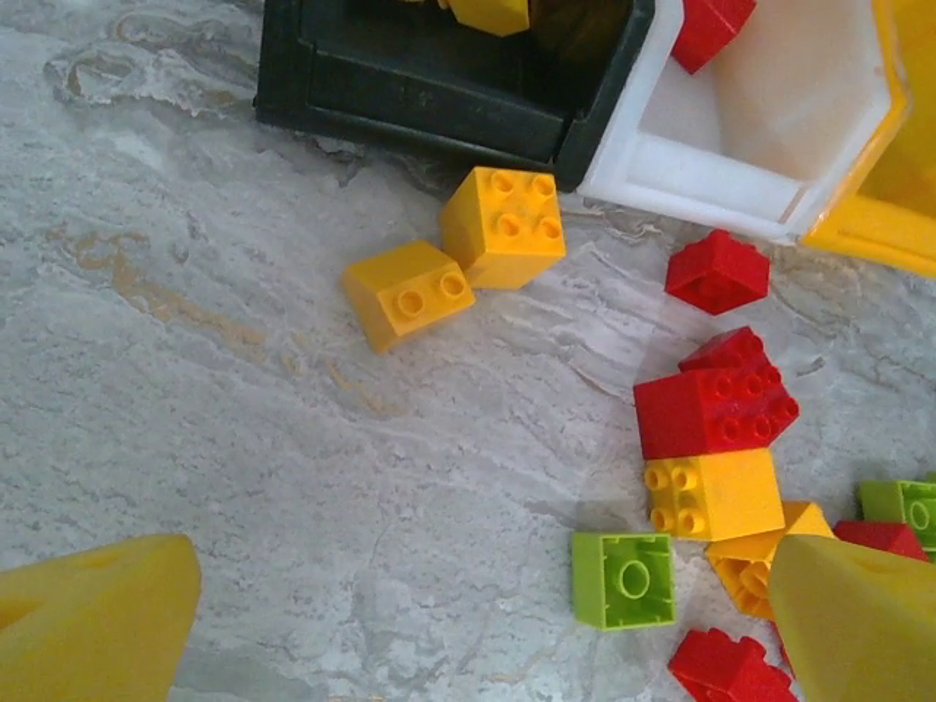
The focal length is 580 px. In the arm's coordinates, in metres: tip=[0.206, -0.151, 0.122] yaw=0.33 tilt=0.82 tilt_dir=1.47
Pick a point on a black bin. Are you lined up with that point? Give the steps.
Black bin: at (388, 72)
Where the gripper would land if it went straight down: (347, 542)
Gap right in the image ≈ -0.006 m, ignoring height (the point only appears right of the landing spot because of the viewpoint)
Gap up in the image ≈ 0.147 m
Image right, in the arm's axes = (cos(yaw), sin(yaw)) = (cos(0.33), sin(0.33)) = (0.946, 0.324)
Image up, in the arm's axes = (-sin(yaw), cos(yaw)) = (-0.324, 0.946)
Move = gap right · image right + gap up · image up = -0.006 · (0.946, 0.324) + 0.147 · (-0.324, 0.946) = (-0.053, 0.137) m
Goal = tip + move = (0.206, -0.151) + (-0.053, 0.137) = (0.153, -0.014) m
Distance to move = √((-0.053)² + 0.137²) = 0.147 m
Lined up (within 0.02 m)? 0.147 ≥ 0.02, so no
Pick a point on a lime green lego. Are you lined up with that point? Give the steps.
Lime green lego: at (622, 571)
Where the gripper would land if it went straight down: (347, 542)
Gap right in the image ≈ 0.094 m
Gap up in the image ≈ -0.010 m
Image right, in the arm's axes = (cos(yaw), sin(yaw)) = (cos(0.33), sin(0.33)) = (0.946, 0.324)
Image up, in the arm's axes = (-sin(yaw), cos(yaw)) = (-0.324, 0.946)
Move = gap right · image right + gap up · image up = 0.094 · (0.946, 0.324) + (-0.010) · (-0.324, 0.946) = (0.092, 0.021) m
Goal = tip + move = (0.206, -0.151) + (0.092, 0.021) = (0.298, -0.130) m
Distance to move = √(0.092² + 0.021²) = 0.094 m
Lined up (within 0.02 m)? 0.094 ≥ 0.02, so no
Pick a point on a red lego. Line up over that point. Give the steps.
Red lego: at (720, 274)
Where the gripper would land if it went straight down: (347, 542)
Gap right in the image ≈ 0.145 m
Gap up in the image ≈ 0.109 m
Image right, in the arm's axes = (cos(yaw), sin(yaw)) = (cos(0.33), sin(0.33)) = (0.946, 0.324)
Image up, in the arm's axes = (-sin(yaw), cos(yaw)) = (-0.324, 0.946)
Move = gap right · image right + gap up · image up = 0.145 · (0.946, 0.324) + 0.109 · (-0.324, 0.946) = (0.102, 0.150) m
Goal = tip + move = (0.206, -0.151) + (0.102, 0.150) = (0.308, -0.001) m
Distance to move = √(0.102² + 0.150²) = 0.181 m
Already lined up (within 0.02 m)? 0.181 ≥ 0.02, so no
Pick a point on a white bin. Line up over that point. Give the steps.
White bin: at (742, 146)
Where the gripper would land if it went straight down: (347, 542)
Gap right in the image ≈ 0.186 m
Gap up in the image ≈ 0.192 m
Image right, in the arm's axes = (cos(yaw), sin(yaw)) = (cos(0.33), sin(0.33)) = (0.946, 0.324)
Image up, in the arm's axes = (-sin(yaw), cos(yaw)) = (-0.324, 0.946)
Move = gap right · image right + gap up · image up = 0.186 · (0.946, 0.324) + 0.192 · (-0.324, 0.946) = (0.114, 0.242) m
Goal = tip + move = (0.206, -0.151) + (0.114, 0.242) = (0.320, 0.091) m
Distance to move = √(0.114² + 0.242²) = 0.268 m
Already lined up (within 0.02 m)? 0.268 ≥ 0.02, so no
